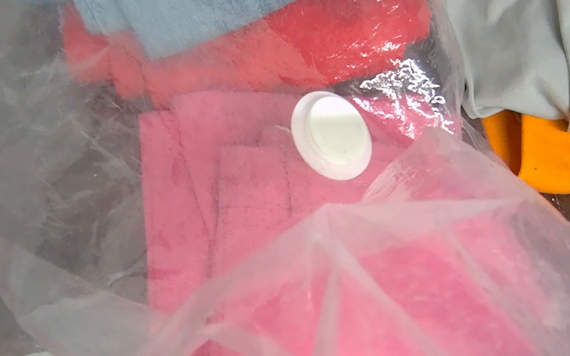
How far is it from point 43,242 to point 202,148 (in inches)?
4.39

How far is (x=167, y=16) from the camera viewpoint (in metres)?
0.236

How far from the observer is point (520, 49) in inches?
12.57

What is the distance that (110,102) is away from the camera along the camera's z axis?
0.827ft

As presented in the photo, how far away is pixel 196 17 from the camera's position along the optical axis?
24.1cm

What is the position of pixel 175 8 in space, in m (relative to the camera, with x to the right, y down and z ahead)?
(-0.066, -0.093, 0.236)

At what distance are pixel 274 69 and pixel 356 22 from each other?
68 millimetres

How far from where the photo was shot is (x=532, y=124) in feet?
1.077

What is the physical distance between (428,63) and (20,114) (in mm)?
300

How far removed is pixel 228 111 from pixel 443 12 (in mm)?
207

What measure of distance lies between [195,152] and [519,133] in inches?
10.31

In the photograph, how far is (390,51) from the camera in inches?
11.94

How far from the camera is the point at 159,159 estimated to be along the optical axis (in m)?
0.245

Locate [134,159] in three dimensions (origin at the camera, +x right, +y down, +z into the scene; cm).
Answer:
(-9.7, -1.1, 24.4)

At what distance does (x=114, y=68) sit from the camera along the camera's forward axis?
0.826ft

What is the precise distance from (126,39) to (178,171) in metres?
0.082

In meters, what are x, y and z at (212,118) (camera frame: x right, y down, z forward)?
(-0.049, -0.036, 0.256)

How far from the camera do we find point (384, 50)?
0.989 feet
